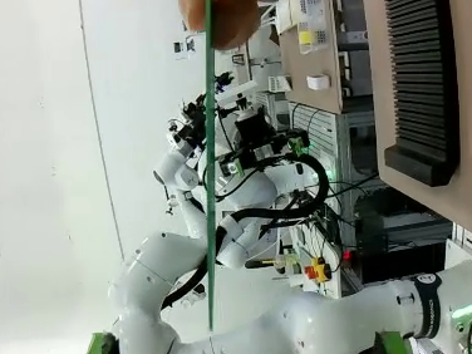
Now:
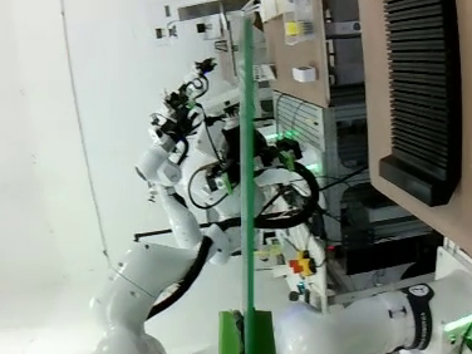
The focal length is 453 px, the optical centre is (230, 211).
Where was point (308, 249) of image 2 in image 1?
[323, 255]
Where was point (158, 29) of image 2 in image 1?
[176, 43]
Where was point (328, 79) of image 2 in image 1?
[341, 87]
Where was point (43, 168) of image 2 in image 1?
[62, 180]
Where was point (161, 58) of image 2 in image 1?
[179, 72]
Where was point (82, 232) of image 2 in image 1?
[100, 244]
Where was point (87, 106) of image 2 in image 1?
[106, 119]
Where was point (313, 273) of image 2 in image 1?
[328, 278]
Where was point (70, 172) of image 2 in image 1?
[89, 184]
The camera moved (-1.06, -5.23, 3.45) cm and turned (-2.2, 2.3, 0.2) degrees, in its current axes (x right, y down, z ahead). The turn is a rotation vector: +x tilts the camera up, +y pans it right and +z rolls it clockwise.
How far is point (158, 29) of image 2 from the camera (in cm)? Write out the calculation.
Same point in image 1: (176, 43)
Lens distortion: too large to triangulate
Depth by eye ≈ 438.1 cm
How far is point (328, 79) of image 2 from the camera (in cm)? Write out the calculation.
Same point in image 1: (341, 87)
Lens distortion: too large to triangulate
Depth by eye ≈ 163.6 cm
